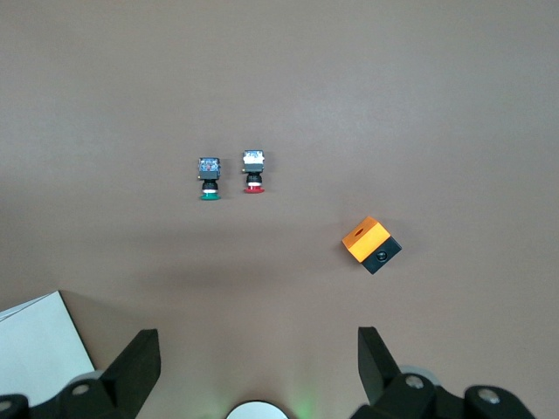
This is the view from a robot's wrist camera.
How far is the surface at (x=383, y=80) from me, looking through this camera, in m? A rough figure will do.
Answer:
Approximately 0.62m
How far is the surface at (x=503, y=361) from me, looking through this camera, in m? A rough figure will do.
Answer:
Approximately 0.70m
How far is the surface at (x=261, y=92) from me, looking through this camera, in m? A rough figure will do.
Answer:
Approximately 0.63m
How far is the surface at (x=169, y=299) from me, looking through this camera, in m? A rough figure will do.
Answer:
Approximately 0.70m
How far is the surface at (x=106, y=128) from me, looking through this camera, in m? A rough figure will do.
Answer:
Approximately 0.65m
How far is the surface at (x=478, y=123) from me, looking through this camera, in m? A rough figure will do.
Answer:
Approximately 0.63m
